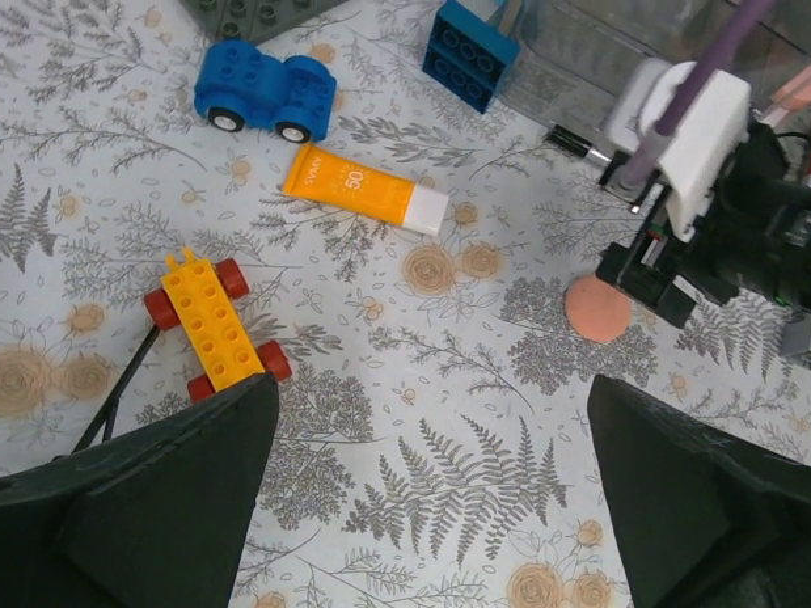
Query: how long the orange tube in real life
Give it in meters.
Result: The maximum extent of the orange tube is roughly 0.116 metres.
